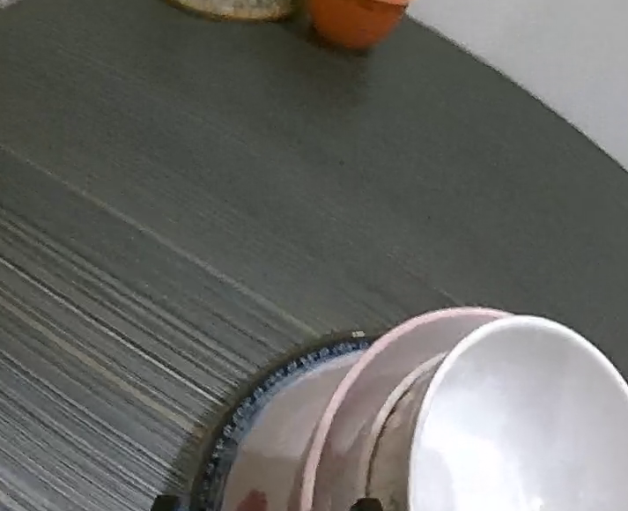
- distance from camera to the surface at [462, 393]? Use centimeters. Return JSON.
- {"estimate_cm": 15.3}
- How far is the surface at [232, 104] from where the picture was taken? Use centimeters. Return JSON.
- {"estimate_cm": 33.7}
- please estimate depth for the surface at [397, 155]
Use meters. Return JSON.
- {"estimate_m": 0.356}
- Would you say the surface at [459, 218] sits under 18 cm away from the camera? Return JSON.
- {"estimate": false}
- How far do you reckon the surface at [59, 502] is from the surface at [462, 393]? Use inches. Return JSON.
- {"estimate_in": 6.2}
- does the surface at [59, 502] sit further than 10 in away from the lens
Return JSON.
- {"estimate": false}
